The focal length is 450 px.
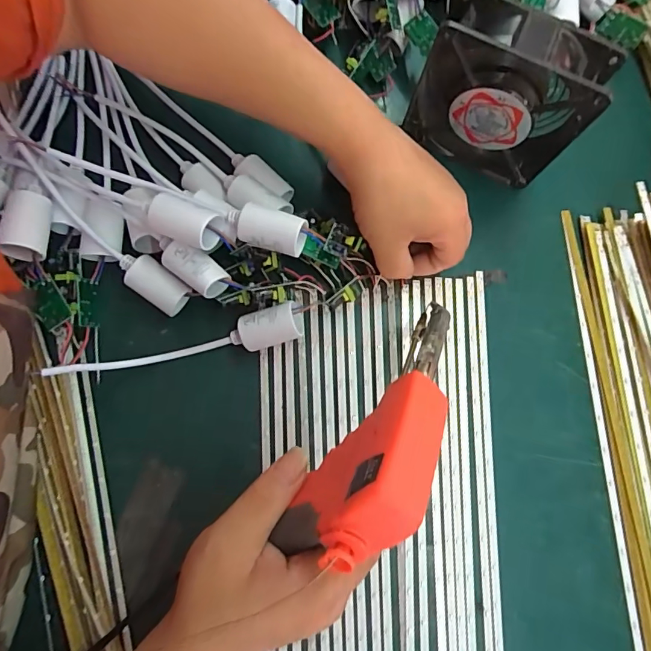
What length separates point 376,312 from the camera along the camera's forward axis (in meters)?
0.367

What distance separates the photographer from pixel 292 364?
35.4 cm

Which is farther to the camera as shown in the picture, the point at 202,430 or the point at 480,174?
the point at 480,174

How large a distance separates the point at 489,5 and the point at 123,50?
9.78 inches

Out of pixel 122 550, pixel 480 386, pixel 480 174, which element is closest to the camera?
pixel 122 550

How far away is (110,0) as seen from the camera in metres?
0.287

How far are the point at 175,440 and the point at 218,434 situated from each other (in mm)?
32

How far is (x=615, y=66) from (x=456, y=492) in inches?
12.30

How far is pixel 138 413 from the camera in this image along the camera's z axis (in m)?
0.339

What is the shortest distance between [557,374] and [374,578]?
0.213 metres

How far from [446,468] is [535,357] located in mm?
116

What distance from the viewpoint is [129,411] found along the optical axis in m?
0.339

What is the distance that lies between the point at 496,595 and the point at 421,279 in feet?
0.803

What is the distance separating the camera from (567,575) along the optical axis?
336 millimetres

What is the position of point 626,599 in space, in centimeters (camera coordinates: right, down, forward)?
(22.6, 20.6, 34.1)

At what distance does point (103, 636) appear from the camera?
29.2cm

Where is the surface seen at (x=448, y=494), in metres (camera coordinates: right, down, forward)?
(0.092, 0.126, 0.338)

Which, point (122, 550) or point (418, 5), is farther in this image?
point (418, 5)

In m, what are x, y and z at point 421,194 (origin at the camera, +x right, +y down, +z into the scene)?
(0.062, -0.085, 0.295)

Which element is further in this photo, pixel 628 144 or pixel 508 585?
pixel 628 144

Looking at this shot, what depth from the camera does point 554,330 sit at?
374 mm

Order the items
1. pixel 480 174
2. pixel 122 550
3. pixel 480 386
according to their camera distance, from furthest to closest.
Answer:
pixel 480 174, pixel 480 386, pixel 122 550

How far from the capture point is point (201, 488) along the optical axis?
33.2 cm
